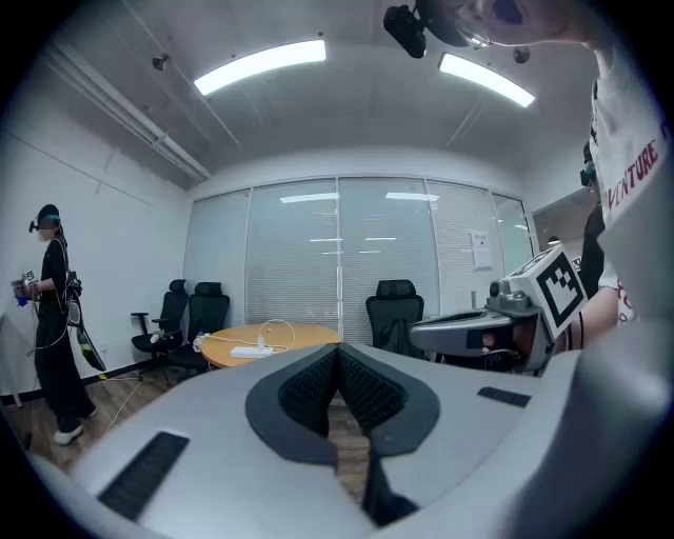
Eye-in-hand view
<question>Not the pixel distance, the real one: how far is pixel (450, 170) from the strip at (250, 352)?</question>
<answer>around 2.8m</answer>
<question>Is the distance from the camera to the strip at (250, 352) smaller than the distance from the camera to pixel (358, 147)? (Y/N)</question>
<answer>Y</answer>
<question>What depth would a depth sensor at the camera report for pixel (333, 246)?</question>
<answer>around 1.6m</answer>
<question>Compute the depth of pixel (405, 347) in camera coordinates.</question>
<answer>around 1.0m</answer>
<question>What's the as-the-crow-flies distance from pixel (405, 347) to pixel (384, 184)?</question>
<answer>around 1.7m</answer>
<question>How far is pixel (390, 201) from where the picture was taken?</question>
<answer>around 1.6m</answer>
